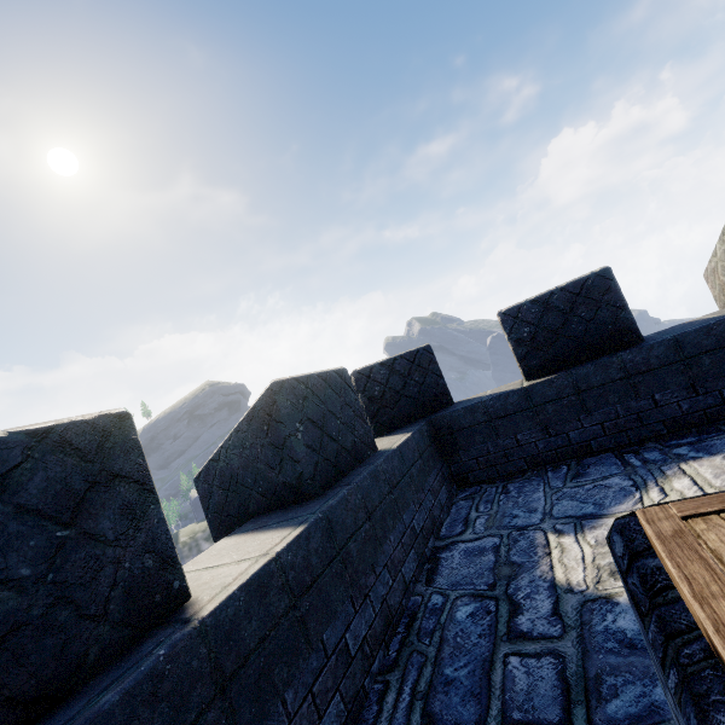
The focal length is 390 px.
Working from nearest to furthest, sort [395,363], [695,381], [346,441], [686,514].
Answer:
[686,514] < [346,441] < [695,381] < [395,363]

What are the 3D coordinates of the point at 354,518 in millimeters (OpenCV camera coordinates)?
(-58, 1138, 2793)

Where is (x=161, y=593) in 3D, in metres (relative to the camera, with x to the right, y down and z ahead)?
(-0.91, 1.05, 1.73)

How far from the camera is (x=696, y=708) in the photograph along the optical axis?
9.68 feet

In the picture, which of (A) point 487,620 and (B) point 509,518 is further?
(B) point 509,518

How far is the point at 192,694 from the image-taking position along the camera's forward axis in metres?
1.43

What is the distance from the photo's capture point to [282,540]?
223 centimetres

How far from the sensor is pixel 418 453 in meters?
4.41

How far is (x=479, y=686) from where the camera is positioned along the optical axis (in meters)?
2.03

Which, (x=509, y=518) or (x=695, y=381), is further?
(x=695, y=381)

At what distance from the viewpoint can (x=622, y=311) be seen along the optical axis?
4543mm

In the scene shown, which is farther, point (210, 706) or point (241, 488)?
point (241, 488)

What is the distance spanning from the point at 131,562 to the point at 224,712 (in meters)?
0.70

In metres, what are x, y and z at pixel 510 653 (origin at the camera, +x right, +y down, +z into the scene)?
(0.82, 1.62, 2.17)

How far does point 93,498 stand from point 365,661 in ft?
6.01

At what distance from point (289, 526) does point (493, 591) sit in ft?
5.07

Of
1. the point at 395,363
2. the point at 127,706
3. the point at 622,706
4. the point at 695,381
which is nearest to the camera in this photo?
the point at 127,706

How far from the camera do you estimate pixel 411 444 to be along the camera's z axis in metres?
4.32

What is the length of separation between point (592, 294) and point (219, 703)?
5038 mm

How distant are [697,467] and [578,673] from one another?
2.47 metres

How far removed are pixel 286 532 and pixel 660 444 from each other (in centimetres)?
406

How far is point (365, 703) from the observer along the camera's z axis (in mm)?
2200

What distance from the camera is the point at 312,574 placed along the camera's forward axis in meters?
2.21
